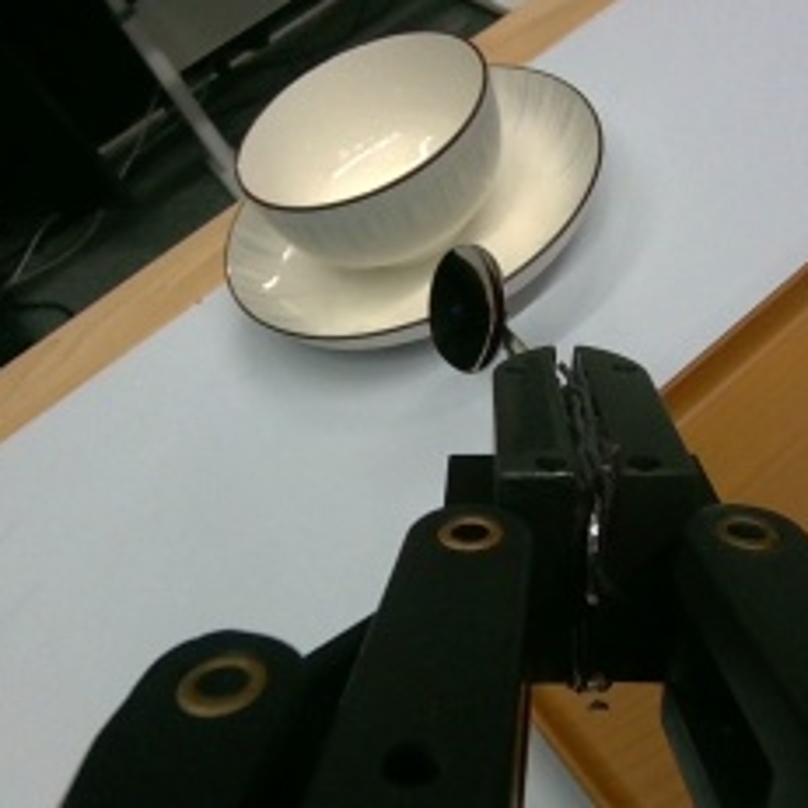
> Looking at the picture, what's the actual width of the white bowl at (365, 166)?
4.3 in
